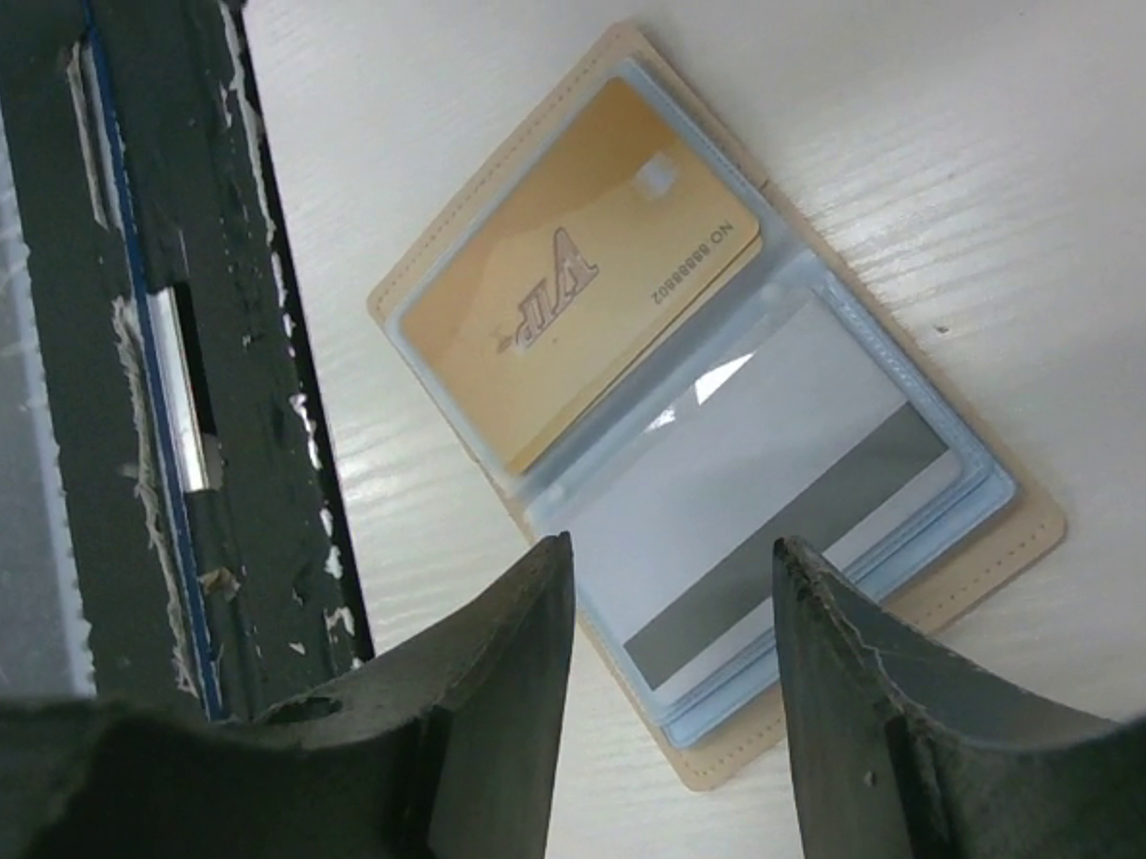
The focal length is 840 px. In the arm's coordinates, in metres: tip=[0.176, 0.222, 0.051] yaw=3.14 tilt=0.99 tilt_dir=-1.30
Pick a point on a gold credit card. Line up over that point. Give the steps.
Gold credit card: pixel (619, 232)
Where the gripper would land: (738, 541)
Error right in the picture ≈ -0.028 m
Error up in the picture ≈ 0.072 m
Picture right, in the arm's axes = (cos(yaw), sin(yaw)) = (cos(3.14), sin(3.14)) = (-1.000, 0.002)
Picture up, in the arm's axes = (-sin(yaw), cos(yaw)) = (-0.002, -1.000)
Move = error right × picture right + error up × picture up = -0.028 × (-1.000, 0.002) + 0.072 × (-0.002, -1.000) = (0.028, -0.072) m
Target = tip + move = (0.176, 0.222) + (0.028, -0.072) = (0.204, 0.150) m
Length of the move = √(0.028² + (-0.072)²) = 0.077 m
Already lined up (within 0.02 m)? 0.077 ≥ 0.02, so no
